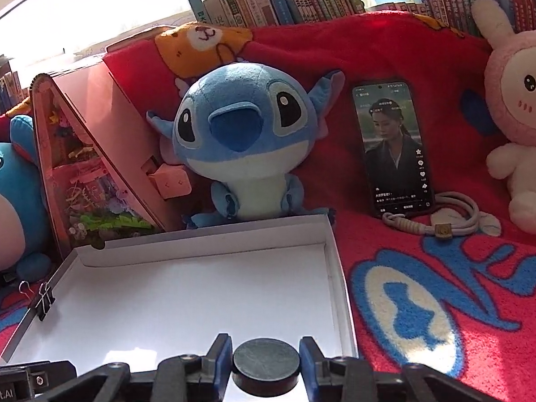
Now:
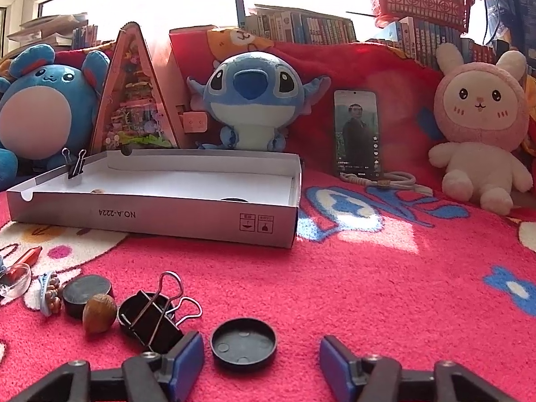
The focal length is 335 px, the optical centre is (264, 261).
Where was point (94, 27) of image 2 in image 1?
[14, 75]
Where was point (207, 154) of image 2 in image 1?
[201, 234]
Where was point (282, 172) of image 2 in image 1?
[309, 240]
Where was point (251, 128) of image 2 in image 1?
[253, 184]
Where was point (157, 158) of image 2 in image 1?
[139, 248]
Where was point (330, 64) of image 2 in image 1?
[338, 50]
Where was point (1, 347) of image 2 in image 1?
out of view
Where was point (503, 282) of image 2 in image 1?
out of view
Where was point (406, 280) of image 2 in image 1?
out of view
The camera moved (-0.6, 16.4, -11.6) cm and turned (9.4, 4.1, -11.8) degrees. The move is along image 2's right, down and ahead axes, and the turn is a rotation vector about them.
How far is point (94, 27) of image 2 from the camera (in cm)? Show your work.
Same point in image 1: (14, 75)
Lens distortion: too large to triangulate
Depth by eye ≈ 47.7 cm
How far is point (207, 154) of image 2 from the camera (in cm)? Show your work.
Same point in image 1: (201, 234)
Lens distortion: too large to triangulate
Depth by eye ≈ 45.1 cm
